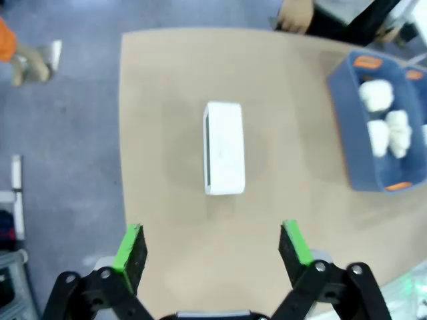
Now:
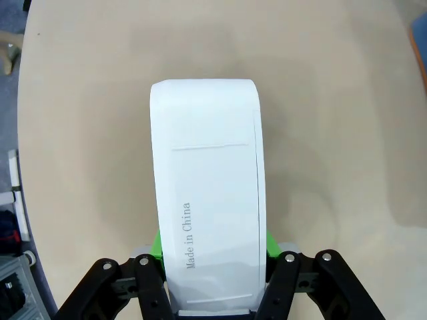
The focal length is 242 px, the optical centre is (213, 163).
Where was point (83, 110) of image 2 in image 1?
[163, 110]
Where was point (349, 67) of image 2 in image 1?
[285, 101]
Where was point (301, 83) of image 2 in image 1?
[261, 108]
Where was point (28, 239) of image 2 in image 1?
[23, 238]
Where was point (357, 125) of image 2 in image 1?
[288, 127]
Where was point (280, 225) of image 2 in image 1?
[251, 168]
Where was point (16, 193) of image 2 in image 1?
[17, 194]
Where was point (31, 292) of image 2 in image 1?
[21, 287]
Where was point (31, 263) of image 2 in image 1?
[24, 261]
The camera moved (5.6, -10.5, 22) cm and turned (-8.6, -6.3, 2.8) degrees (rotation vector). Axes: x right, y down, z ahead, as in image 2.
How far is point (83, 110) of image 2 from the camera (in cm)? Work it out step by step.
Match in image 1: (163, 110)
Lens distortion: too large to triangulate
Estimated depth ~ 17.1 cm
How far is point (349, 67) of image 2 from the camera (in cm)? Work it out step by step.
Match in image 1: (285, 101)
Lens distortion: too large to triangulate
Estimated depth ~ 17.9 cm
